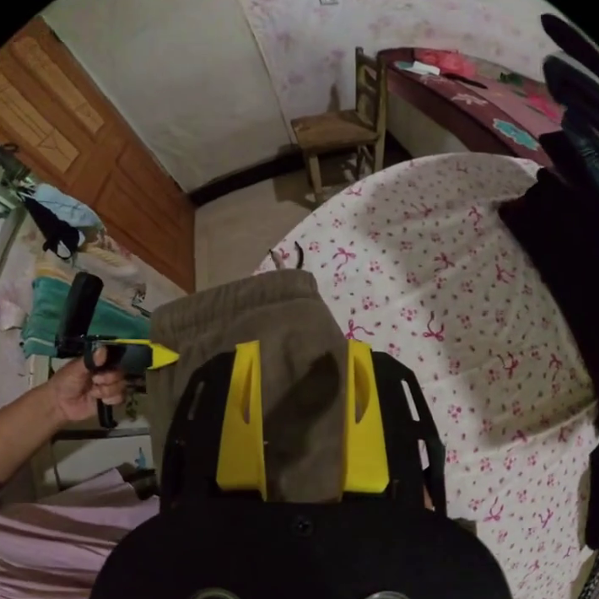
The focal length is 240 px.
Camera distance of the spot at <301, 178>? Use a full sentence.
In this image, the depth of the spot at <301, 178> is roughly 1.637 meters.

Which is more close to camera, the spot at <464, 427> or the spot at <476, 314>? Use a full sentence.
In this photo, of the spot at <464, 427> and the spot at <476, 314>, the one closer to the camera is the spot at <464, 427>.

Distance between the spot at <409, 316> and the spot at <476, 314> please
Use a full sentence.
The spot at <409, 316> and the spot at <476, 314> sit about 0.092 meters from each other.

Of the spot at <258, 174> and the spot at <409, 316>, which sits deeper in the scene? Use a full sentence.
As for the spot at <258, 174> and the spot at <409, 316>, the farther away is the spot at <258, 174>.

